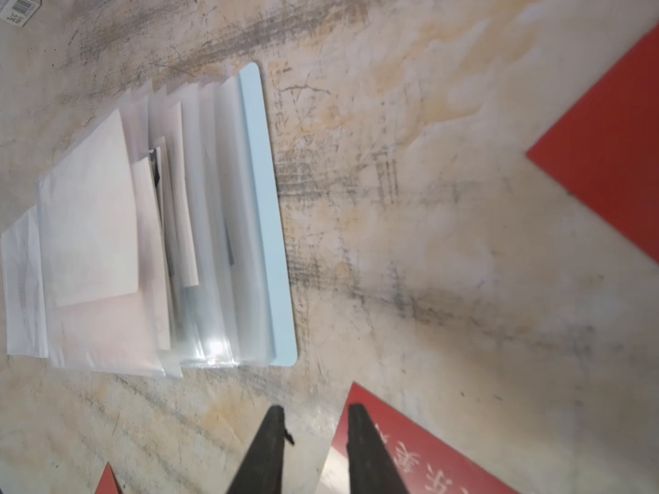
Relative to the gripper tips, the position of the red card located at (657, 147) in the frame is higher.
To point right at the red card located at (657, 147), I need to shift 9.3 cm to the right and 7.4 cm up.
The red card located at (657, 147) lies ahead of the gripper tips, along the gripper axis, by 2.5 cm.
